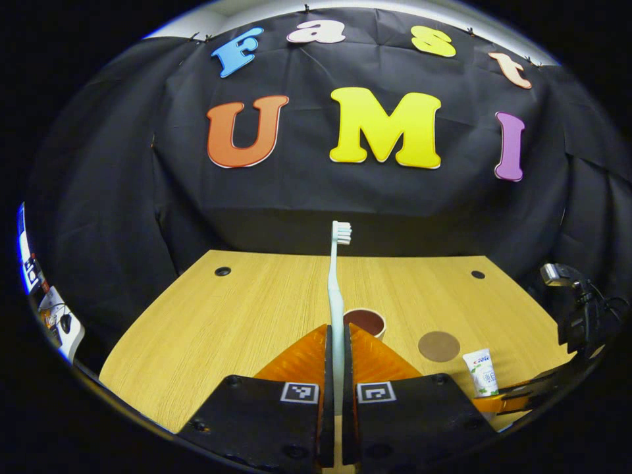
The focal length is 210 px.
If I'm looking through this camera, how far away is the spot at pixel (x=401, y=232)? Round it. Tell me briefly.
I'd say 61 cm.

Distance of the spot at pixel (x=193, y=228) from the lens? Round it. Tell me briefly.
It's roughly 69 cm from the lens.

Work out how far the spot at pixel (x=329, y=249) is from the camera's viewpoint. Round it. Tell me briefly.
That's 67 cm.

